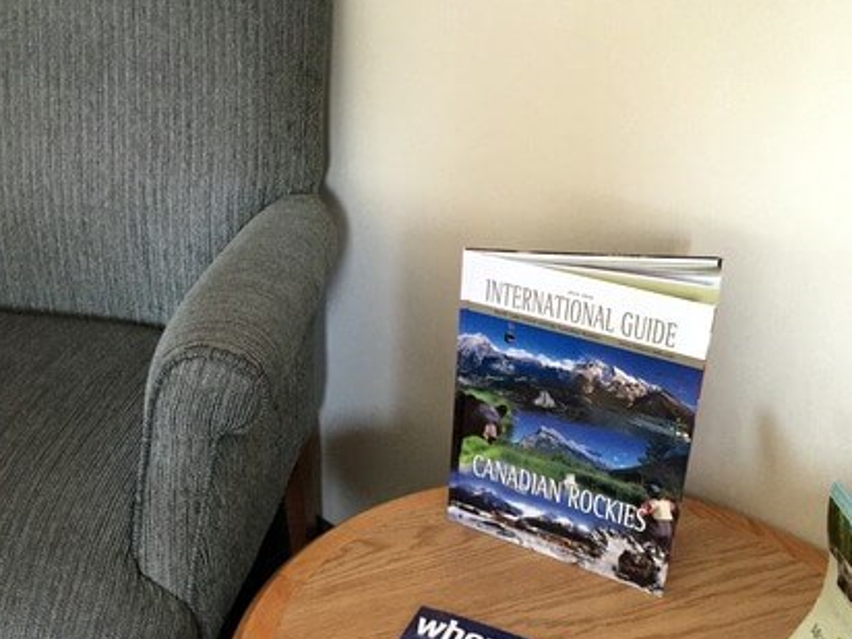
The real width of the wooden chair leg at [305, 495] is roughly 4 cm.
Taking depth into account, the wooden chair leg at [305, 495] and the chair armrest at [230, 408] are 57 cm apart.
